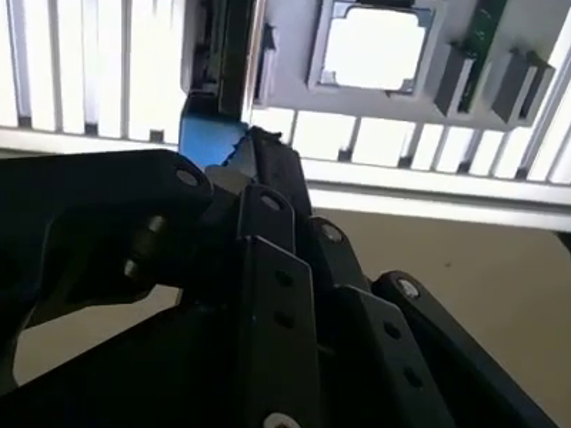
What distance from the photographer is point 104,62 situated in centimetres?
31.7

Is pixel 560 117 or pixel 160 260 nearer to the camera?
pixel 160 260

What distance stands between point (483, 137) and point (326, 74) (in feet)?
0.372

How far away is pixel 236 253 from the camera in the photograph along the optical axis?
103 millimetres

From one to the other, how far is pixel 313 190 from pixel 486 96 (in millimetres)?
119

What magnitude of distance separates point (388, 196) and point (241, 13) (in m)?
0.246

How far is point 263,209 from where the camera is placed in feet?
0.394

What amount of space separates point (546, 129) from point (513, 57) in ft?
0.201

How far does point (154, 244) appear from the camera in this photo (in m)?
0.107

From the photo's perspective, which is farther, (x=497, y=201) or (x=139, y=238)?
(x=497, y=201)

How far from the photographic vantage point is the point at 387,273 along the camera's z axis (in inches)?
4.92

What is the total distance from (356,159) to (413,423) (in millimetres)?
294

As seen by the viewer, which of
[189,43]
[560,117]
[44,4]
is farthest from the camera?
[560,117]

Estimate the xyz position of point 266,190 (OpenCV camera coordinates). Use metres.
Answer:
(-0.004, -0.005, 0.127)

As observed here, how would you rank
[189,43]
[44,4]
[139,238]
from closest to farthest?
[139,238] < [189,43] < [44,4]

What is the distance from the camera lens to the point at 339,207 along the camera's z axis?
1.271ft

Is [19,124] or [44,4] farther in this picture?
[19,124]

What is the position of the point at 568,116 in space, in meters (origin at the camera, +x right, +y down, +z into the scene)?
(0.172, -0.060, 0.353)

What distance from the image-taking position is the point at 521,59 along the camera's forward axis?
12.47 inches

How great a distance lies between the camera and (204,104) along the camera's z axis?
0.556 feet

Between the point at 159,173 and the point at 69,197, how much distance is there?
0.073 ft

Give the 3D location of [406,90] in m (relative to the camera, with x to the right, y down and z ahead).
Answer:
(0.068, -0.070, 0.323)

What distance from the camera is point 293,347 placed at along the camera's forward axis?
0.273 ft
